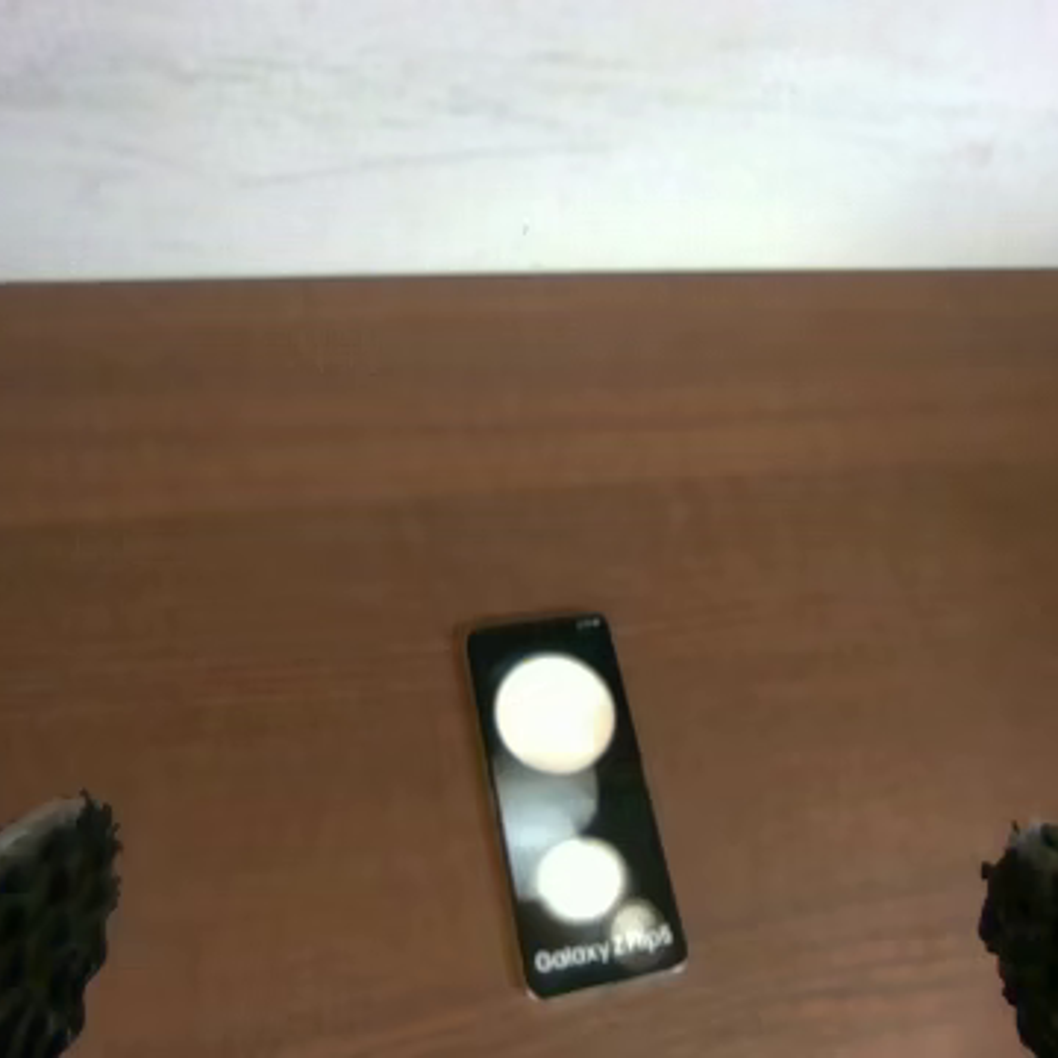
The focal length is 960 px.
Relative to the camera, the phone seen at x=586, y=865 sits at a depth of 414 millimeters.
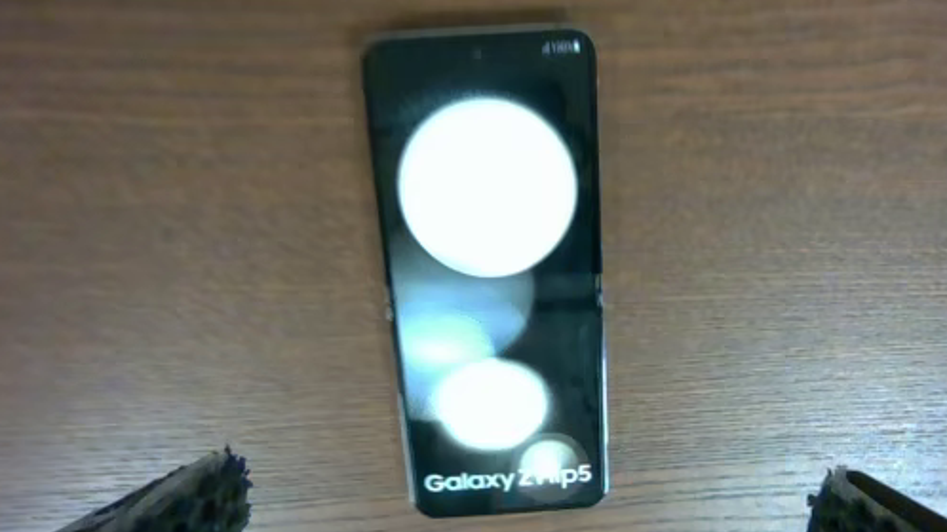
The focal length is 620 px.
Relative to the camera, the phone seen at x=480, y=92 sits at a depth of 189 millimeters.
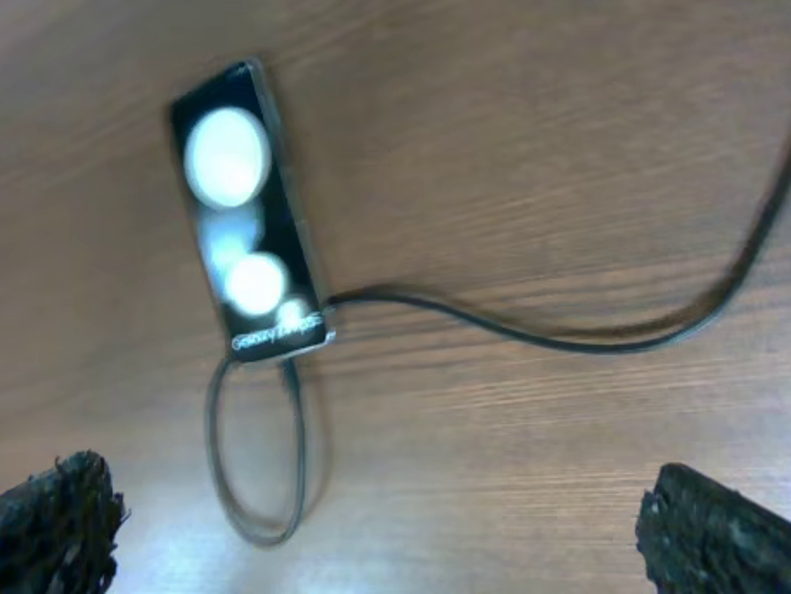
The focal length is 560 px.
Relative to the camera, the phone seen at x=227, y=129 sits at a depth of 321 millimeters.
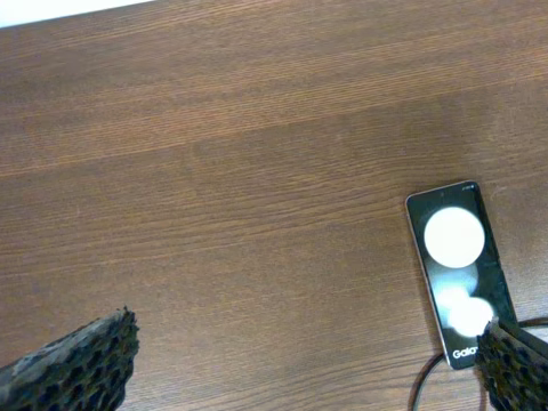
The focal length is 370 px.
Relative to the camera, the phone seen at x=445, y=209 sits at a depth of 346 millimeters.
